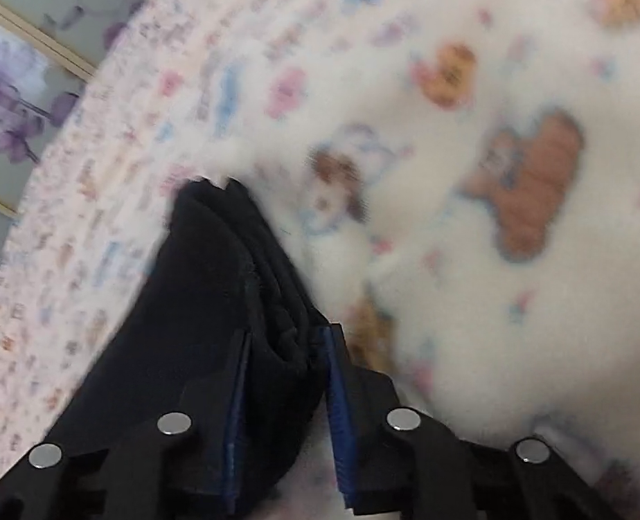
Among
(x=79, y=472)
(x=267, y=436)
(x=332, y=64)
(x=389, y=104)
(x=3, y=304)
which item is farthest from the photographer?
(x=3, y=304)

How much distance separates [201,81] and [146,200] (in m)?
0.104

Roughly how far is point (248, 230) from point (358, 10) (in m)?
0.106

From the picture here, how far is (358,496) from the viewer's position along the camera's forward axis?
0.065 meters

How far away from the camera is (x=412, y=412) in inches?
3.16

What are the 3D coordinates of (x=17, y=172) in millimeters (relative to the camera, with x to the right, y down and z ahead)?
(-1554, -432, 1770)

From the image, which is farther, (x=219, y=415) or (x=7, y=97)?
(x=7, y=97)

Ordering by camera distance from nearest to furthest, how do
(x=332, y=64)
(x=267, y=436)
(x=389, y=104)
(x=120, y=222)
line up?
(x=267, y=436)
(x=389, y=104)
(x=332, y=64)
(x=120, y=222)

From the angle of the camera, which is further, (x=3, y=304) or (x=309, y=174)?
(x=3, y=304)

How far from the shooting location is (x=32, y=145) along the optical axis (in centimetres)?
175.2

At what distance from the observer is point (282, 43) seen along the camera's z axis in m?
0.199

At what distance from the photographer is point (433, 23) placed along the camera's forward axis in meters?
0.121

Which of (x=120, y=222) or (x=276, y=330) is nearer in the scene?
(x=276, y=330)

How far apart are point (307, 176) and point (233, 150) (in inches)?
3.02

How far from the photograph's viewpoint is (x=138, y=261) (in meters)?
0.253

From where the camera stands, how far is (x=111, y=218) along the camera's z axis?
0.346m

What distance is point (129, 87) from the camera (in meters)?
0.618

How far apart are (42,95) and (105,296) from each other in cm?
201.6

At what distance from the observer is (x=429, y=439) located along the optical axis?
72mm

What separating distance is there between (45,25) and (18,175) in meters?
0.785

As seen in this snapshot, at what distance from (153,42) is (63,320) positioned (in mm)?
601

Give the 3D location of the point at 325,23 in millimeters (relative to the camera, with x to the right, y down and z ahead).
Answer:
(4, -110, 178)

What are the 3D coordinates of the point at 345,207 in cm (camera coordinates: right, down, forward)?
(0.8, -1.6, 13.1)
